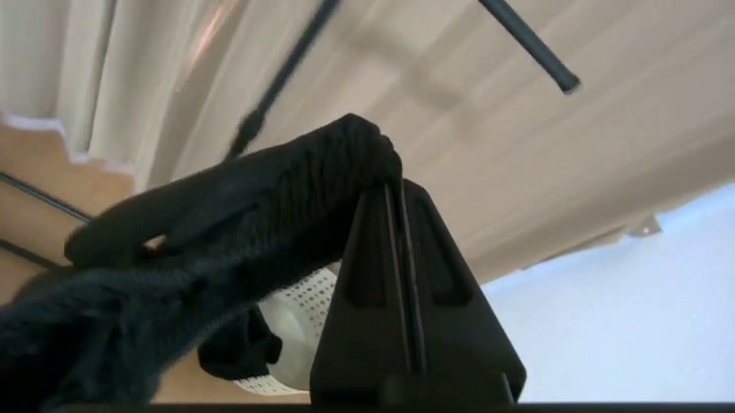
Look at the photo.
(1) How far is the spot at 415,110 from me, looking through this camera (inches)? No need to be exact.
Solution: 34 in.
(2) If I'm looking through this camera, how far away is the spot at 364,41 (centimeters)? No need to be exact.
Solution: 78 cm.
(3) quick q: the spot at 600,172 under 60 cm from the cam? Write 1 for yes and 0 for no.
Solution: 0
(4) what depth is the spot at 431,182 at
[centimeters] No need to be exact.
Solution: 102 cm.
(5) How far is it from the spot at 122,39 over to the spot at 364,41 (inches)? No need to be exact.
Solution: 23 in.
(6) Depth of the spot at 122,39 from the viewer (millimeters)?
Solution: 870 mm.
